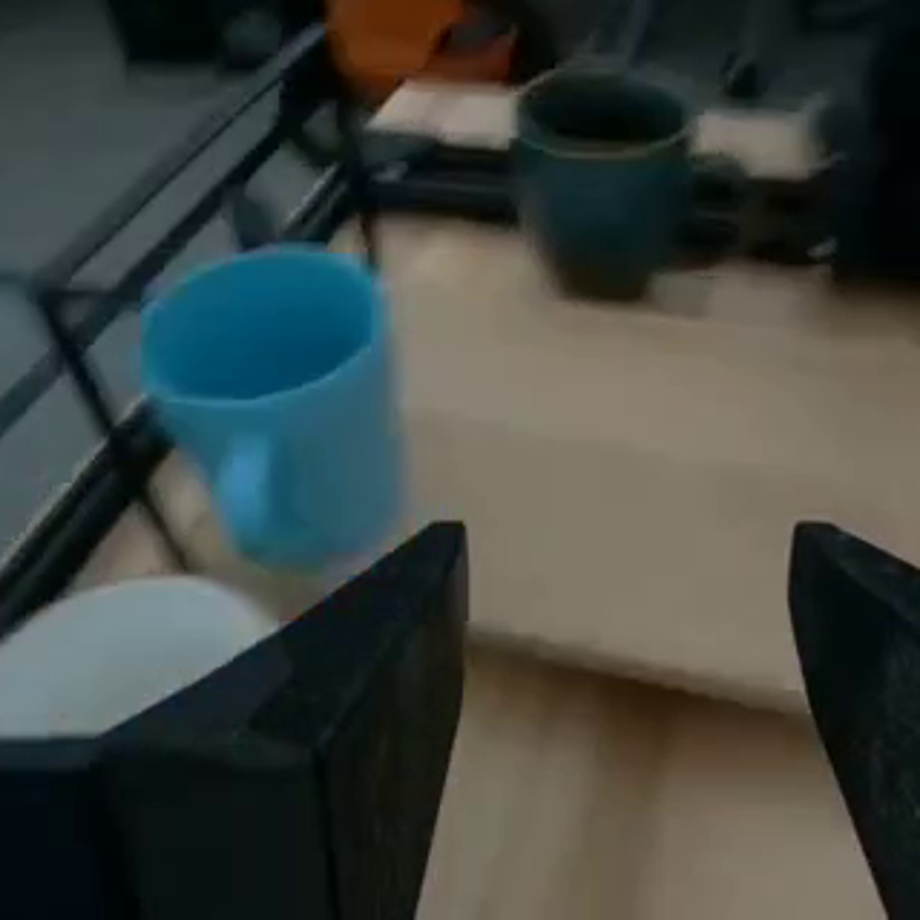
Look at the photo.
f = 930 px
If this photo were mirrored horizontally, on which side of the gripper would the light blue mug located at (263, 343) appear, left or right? right
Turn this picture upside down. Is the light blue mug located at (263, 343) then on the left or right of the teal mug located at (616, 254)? right
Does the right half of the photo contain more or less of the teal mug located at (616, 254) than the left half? more
